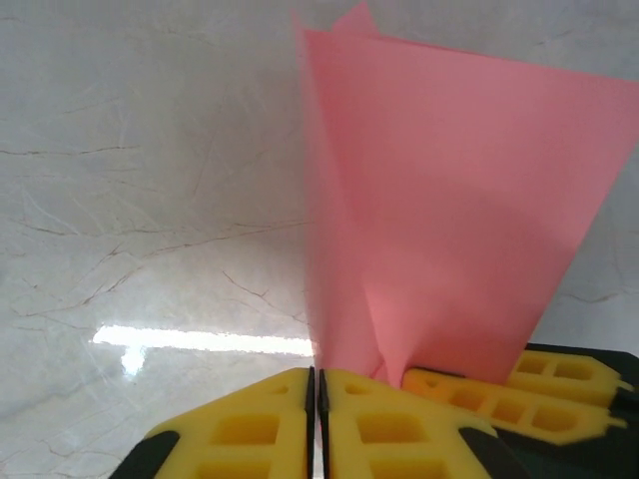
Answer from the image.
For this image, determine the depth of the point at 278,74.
4.8 in
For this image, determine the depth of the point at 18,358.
4.9 in
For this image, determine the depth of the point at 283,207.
5.2 in
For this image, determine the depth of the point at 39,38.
4.2 in
